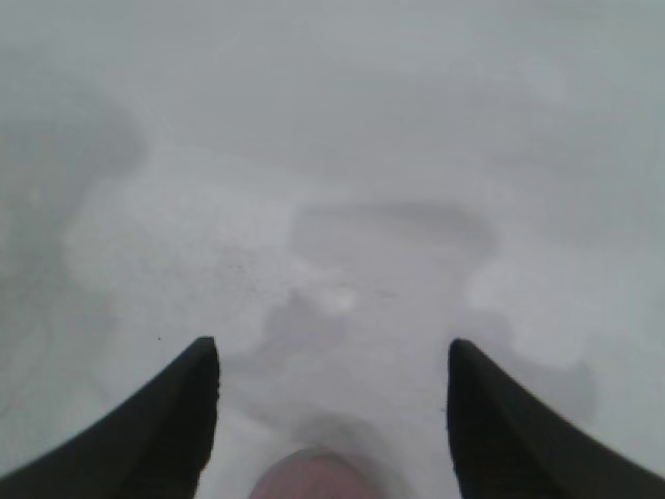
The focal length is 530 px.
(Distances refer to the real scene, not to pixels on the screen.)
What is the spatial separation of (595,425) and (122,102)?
24.1 centimetres

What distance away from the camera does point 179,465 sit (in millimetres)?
95

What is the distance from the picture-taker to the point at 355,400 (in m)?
0.22

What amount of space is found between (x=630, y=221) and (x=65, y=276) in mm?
239

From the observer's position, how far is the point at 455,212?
0.22 meters

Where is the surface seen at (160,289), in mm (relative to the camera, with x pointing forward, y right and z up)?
(234, -77, -22)

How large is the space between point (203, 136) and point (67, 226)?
0.07 metres

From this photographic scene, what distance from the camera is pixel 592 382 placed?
0.682 ft

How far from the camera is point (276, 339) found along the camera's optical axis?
0.739 ft

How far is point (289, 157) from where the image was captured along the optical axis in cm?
23.2

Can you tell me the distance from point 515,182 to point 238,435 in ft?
0.51

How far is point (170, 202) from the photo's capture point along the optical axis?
23.7cm

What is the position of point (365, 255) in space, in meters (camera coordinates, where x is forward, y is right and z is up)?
(0.224, 0.012, -0.007)

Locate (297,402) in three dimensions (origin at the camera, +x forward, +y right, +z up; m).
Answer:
(0.222, -0.016, -0.068)

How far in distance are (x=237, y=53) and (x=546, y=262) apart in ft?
0.53

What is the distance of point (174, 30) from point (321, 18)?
0.07 m

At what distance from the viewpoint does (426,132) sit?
225mm

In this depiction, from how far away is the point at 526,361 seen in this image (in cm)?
21.2
